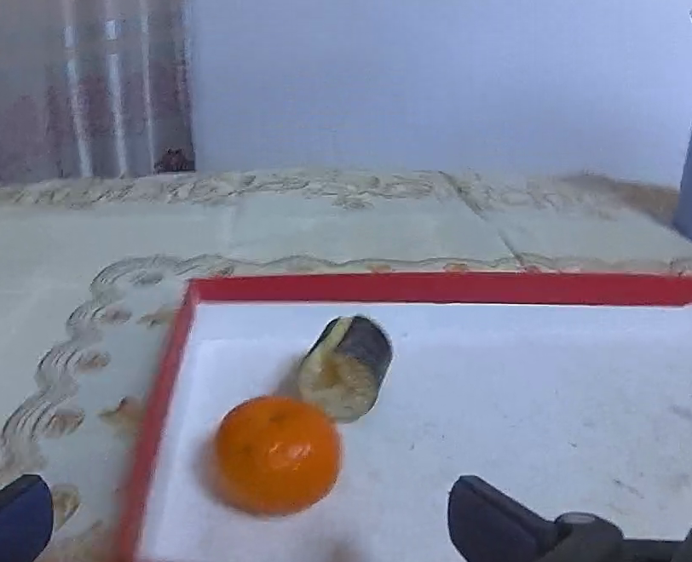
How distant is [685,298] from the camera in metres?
0.346

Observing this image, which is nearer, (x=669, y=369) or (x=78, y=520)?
(x=78, y=520)

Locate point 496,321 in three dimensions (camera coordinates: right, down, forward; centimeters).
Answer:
(8.0, 2.0, 33.2)

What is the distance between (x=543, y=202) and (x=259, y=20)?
0.806 m

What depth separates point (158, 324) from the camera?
33.7 centimetres

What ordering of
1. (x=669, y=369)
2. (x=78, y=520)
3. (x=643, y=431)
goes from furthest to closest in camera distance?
(x=669, y=369), (x=643, y=431), (x=78, y=520)

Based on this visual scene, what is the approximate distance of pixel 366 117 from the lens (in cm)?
118.3

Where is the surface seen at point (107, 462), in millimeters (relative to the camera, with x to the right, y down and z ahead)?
(-93, 72, 231)

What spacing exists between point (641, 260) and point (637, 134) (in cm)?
70.4

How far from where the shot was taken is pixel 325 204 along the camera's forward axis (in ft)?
1.754

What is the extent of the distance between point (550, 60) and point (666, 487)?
96.7 cm

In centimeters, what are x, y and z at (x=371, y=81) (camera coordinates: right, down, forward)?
(5.5, -37.3, 115.2)

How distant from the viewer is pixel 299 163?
4.120 ft

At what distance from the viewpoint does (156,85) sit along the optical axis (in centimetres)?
124.8

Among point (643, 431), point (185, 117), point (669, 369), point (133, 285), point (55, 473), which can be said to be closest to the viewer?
point (55, 473)

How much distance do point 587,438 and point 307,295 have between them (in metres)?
0.152

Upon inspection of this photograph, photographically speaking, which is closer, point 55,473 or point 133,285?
point 55,473

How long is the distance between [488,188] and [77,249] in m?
0.385

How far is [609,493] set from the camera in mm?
226

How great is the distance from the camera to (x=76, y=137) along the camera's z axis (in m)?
1.075

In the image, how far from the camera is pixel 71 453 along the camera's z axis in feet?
0.765

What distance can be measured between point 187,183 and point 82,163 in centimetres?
63.4

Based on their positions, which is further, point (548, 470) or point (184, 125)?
point (184, 125)
